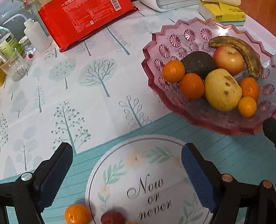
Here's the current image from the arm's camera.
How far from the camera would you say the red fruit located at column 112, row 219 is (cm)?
18.0 centimeters.
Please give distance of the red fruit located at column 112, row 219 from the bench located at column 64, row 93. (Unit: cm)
28.1 centimeters.
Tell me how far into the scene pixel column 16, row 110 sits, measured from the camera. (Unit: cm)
33.6 centimeters.
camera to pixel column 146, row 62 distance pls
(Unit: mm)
246 millimeters.
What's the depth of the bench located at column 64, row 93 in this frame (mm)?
334 millimeters.
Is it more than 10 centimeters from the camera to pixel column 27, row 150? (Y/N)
Y.
